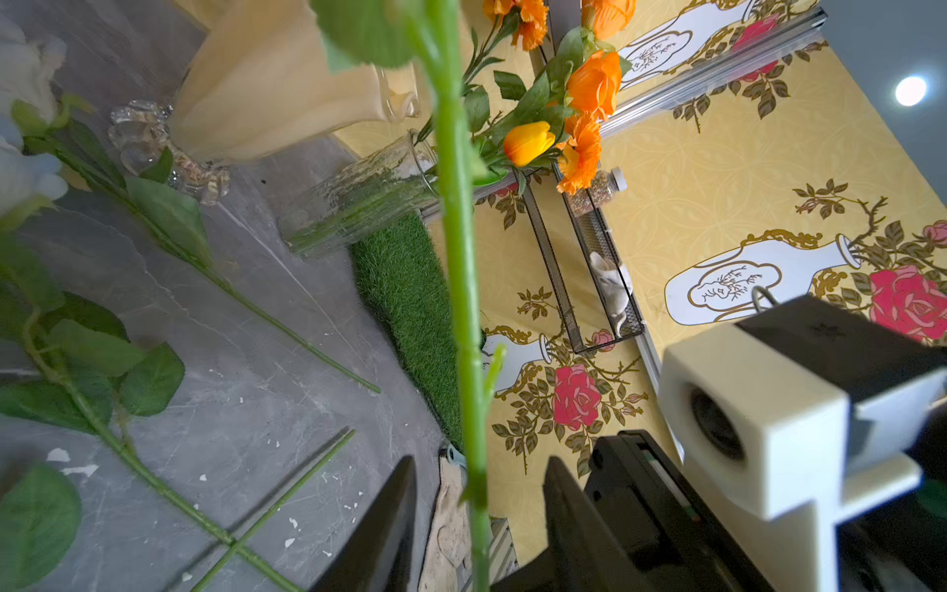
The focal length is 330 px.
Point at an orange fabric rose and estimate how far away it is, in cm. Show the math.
Pixel: (583, 146)
Edge pixels: (563, 153), (601, 153)
Apparent size = 601 - 563 = 38 px
Real size ~ 3.7 cm
Depth = focal length * real size / apparent size = 330 * 3.7 / 38 = 32.1 cm
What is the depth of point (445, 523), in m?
0.502
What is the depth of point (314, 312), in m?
0.411
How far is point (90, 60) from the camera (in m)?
0.273
